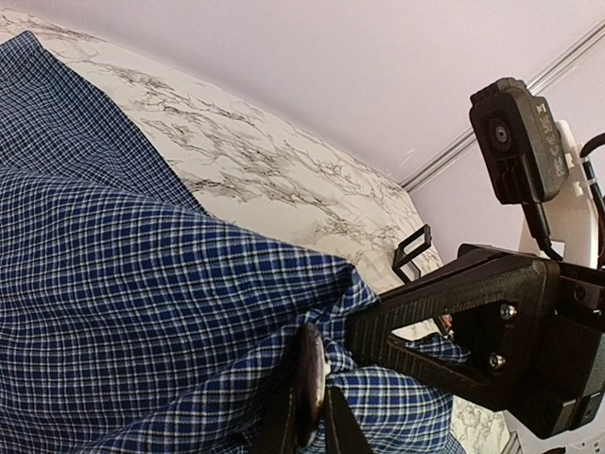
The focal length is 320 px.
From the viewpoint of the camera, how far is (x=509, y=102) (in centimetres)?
10.4

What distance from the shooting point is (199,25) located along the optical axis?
39.8 cm

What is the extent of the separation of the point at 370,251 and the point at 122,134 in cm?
39.0

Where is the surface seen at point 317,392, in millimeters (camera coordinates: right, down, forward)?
(2, 44, 80)

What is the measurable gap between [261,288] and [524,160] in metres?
0.12

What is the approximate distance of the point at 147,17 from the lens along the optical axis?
35.7 cm

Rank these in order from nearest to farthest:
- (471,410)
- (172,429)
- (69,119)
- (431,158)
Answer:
(172,429)
(69,119)
(471,410)
(431,158)

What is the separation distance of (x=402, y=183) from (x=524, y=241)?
787 mm

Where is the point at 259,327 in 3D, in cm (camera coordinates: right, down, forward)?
(-2.0, 3.7, 12.2)

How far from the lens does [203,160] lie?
0.35 metres

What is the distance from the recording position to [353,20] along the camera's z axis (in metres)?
0.46

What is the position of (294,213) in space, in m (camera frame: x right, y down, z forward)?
(-0.019, -0.026, 0.420)

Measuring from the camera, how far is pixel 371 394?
0.10 meters

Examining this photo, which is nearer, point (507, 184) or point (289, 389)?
point (289, 389)

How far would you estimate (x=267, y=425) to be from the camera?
6.9cm

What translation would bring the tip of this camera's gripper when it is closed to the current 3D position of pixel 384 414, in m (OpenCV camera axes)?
(0.026, 0.011, 0.006)

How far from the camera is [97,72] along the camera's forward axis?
30.0 cm

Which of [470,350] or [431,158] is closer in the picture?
[470,350]

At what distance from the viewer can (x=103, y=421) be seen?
11.6cm

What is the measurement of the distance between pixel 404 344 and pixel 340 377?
34mm

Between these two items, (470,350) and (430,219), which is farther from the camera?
(430,219)

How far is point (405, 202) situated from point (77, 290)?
772 mm

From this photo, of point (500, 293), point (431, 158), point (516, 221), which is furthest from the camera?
point (431, 158)

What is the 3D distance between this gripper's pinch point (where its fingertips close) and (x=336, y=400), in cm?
1.6

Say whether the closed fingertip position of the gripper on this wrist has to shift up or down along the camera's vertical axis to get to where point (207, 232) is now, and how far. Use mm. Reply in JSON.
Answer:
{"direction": "up", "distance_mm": 53}

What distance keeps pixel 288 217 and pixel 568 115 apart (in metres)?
0.76

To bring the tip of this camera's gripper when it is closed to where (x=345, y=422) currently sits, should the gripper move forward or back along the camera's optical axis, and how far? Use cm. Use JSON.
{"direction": "back", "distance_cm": 2.4}
